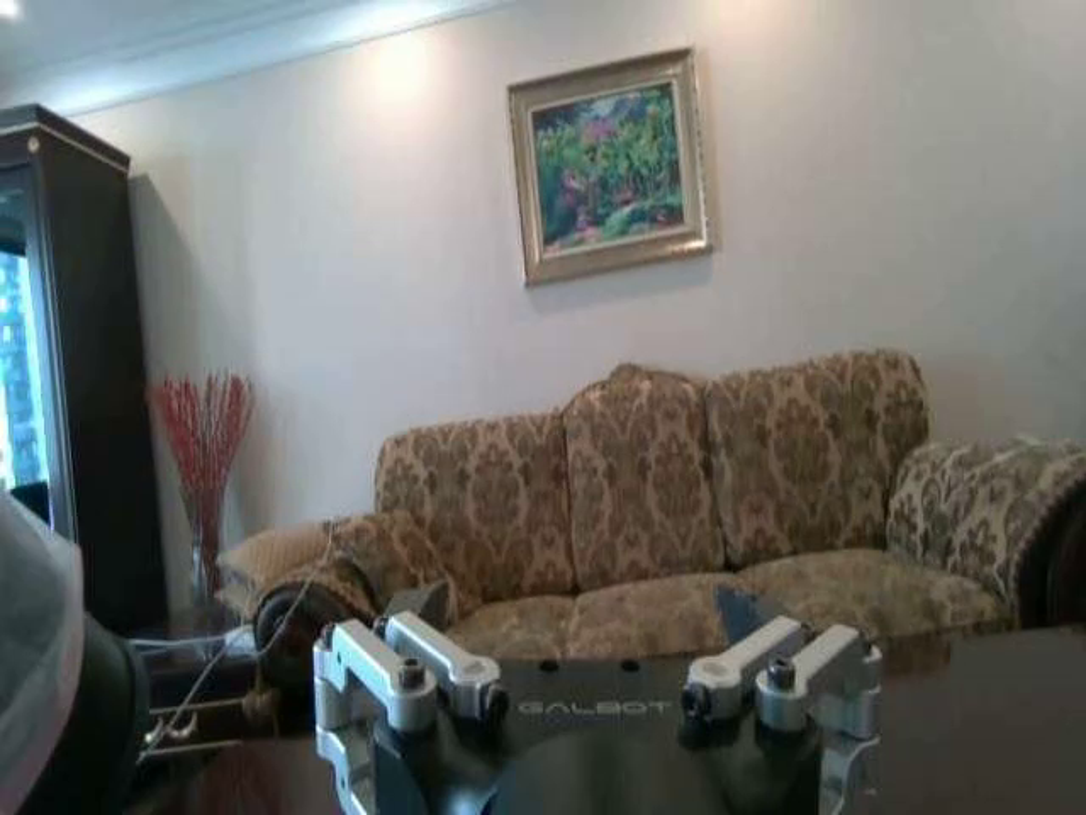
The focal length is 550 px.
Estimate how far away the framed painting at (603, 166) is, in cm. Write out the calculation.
Actual size: about 79.1 cm
Edge pixels: (515, 175), (701, 158)
Size in the image = sqrt((701 - 515)^2 + (175 - 158)^2) = 187 px
Depth = focal length * actual size / size in the image = 550 * 79.1 / 187 = 232.6 cm
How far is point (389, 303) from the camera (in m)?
2.459
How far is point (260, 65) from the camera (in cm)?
255.6
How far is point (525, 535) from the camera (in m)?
2.027
